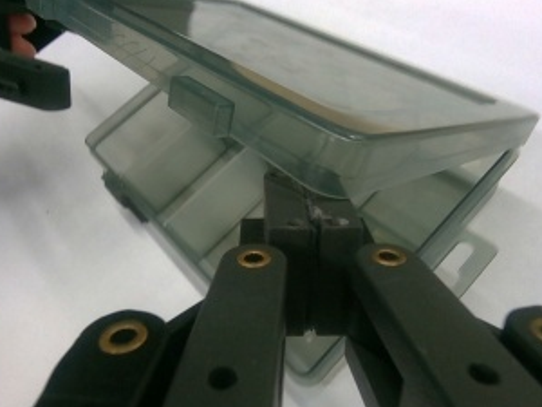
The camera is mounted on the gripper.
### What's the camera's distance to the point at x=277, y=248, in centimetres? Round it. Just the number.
8

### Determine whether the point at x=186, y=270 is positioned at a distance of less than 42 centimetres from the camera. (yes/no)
yes

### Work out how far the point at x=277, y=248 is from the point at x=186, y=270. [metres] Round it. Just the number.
0.15

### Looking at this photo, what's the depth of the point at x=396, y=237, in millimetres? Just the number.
194

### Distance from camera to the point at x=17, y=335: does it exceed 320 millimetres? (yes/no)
no

